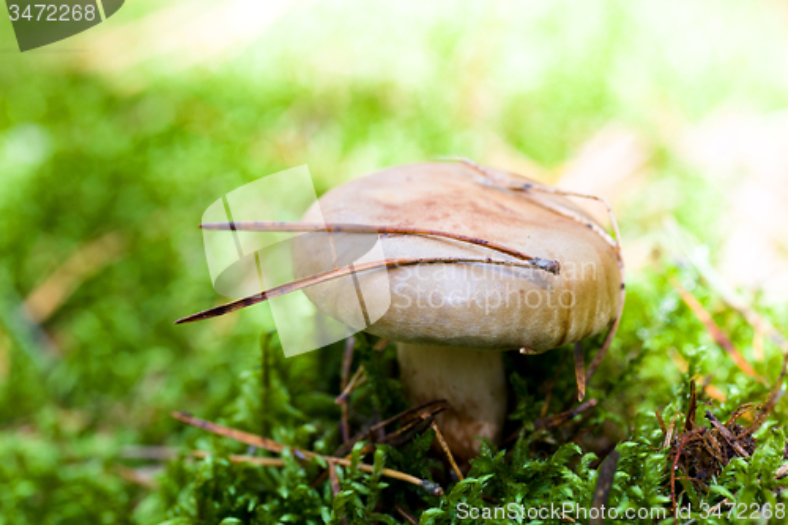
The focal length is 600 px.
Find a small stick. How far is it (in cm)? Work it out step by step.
Pixel: (358, 270)
Edge pixels: (175, 323), (553, 260)
Span in the image = √((553 - 175)² + (323 - 260)²) = 383 px
True span ≈ 5.5 cm
Depth = focal length · true span / span in the image = 600 · 5.5 / 383 = 8.6 cm
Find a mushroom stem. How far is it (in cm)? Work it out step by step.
Pixel: (459, 390)
Edge pixels: (404, 342), (500, 437)
Span in the image = √((500 - 404)² + (437 - 342)²) = 135 px
True span ≈ 2.6 cm
Depth = focal length · true span / span in the image = 600 · 2.6 / 135 = 11.6 cm
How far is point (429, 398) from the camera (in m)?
0.115
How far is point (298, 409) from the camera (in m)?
0.133
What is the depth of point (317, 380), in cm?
14.3
